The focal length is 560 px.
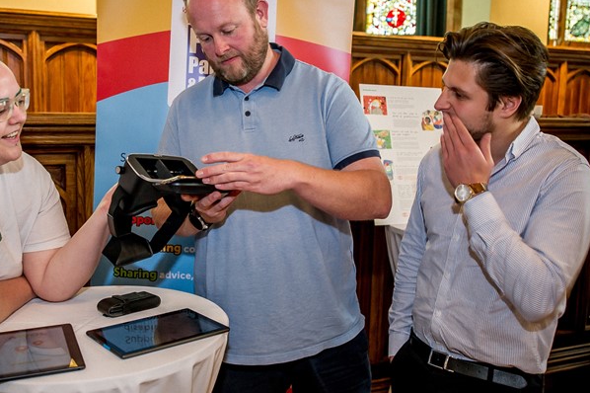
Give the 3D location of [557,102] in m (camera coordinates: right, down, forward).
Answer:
(2.59, -0.93, 5.70)

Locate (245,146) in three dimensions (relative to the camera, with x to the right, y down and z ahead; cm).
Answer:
(-13, -13, 147)

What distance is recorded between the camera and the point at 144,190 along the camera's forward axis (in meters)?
1.14

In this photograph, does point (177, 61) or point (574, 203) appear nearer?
point (574, 203)

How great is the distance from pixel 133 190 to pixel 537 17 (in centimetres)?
584

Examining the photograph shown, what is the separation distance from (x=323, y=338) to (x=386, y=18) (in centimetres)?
574

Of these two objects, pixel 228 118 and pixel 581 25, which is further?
pixel 581 25

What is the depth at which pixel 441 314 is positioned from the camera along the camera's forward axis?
1305 mm

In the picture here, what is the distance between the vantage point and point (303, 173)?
128 cm

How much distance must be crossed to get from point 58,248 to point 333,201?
0.70 metres

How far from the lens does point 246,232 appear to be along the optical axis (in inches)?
56.8

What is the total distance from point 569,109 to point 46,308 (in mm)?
5751

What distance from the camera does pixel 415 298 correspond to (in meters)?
1.45

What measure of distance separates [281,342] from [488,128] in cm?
72

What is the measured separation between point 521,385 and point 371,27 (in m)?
5.89

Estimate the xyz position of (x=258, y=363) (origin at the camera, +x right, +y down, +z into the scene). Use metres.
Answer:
(-0.10, 0.42, 1.43)

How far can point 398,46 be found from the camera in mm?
4594

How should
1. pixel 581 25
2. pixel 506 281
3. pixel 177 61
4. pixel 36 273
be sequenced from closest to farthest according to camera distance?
pixel 506 281
pixel 36 273
pixel 177 61
pixel 581 25

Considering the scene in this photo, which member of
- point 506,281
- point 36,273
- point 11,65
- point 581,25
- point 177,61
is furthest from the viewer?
point 581,25

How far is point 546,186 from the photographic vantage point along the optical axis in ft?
3.95

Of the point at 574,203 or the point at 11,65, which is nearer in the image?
the point at 574,203

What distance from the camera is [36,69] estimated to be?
164 inches

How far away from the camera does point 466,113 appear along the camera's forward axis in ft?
4.19
